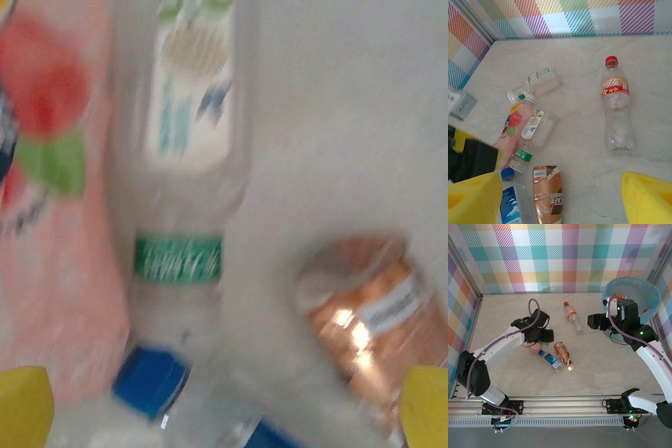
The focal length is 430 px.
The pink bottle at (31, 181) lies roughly 10.3 cm from the fingertips.
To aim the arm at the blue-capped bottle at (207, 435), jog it 0.7 cm to the left and 8.6 cm down.
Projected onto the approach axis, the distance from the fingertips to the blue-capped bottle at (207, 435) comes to 5.6 cm.
